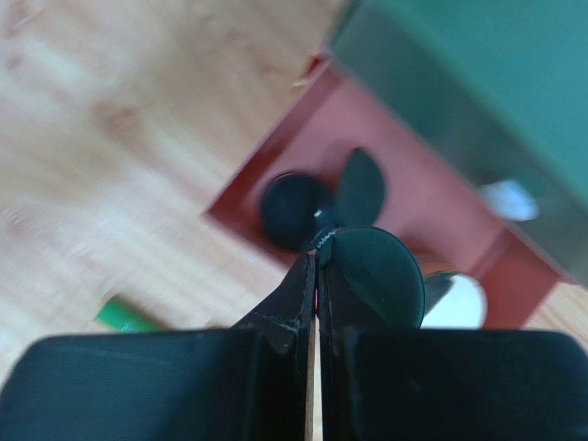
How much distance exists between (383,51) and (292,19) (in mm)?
205

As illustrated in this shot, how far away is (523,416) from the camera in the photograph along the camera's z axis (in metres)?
0.029

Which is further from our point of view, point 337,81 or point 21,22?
point 21,22

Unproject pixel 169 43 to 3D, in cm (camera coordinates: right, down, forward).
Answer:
(-9.1, -13.1, 29.7)

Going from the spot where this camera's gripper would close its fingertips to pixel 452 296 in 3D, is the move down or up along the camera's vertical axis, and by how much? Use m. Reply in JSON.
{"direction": "down", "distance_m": 0.028}

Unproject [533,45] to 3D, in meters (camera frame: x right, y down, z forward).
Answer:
(0.074, -0.054, 0.116)

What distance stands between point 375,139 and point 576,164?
13.9 cm

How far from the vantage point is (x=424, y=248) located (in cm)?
27.2

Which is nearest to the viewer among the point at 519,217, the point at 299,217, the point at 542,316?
the point at 519,217

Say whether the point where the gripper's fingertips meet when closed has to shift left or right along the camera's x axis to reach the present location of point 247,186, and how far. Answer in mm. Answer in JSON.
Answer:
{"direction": "left", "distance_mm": 38}

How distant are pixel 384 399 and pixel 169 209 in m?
0.303

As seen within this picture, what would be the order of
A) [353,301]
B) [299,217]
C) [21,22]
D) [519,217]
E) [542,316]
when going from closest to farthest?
1. [353,301]
2. [519,217]
3. [299,217]
4. [21,22]
5. [542,316]

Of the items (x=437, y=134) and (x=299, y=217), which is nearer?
(x=437, y=134)

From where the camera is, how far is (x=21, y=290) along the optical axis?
309 mm

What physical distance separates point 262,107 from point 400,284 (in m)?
0.231

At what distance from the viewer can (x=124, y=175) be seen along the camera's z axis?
12.08 inches

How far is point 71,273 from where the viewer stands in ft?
1.025

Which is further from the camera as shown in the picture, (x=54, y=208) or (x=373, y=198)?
(x=54, y=208)

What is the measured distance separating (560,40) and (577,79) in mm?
14

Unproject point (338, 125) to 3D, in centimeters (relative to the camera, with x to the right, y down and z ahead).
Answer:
(2.9, -6.1, 25.1)

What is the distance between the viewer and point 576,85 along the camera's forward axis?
12.2 cm

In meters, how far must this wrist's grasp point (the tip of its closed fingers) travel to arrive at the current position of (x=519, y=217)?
0.085

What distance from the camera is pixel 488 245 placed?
10.83 inches

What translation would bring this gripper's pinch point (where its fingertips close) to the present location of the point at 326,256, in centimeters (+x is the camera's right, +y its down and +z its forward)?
(0.1, -0.5, -2.0)

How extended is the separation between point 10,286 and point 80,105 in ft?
0.476

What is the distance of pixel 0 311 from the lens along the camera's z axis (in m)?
0.310

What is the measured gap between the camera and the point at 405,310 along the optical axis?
0.113 metres
